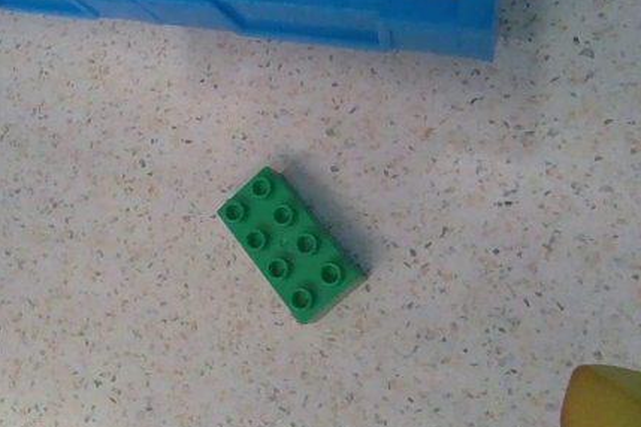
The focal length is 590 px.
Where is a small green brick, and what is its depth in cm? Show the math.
Location: (292, 248)
Opposite edges: (240, 189), (335, 302)
Span in pixels = sqrt((335 - 240)^2 + (302 - 189)^2) = 148 px
Physical span ≈ 6.4 cm
Distance = focal length * physical span / span in pixels = 590 * 6.4 / 148 = 25.5 cm
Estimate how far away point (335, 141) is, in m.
0.269
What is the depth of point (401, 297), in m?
0.247
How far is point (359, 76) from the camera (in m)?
0.270
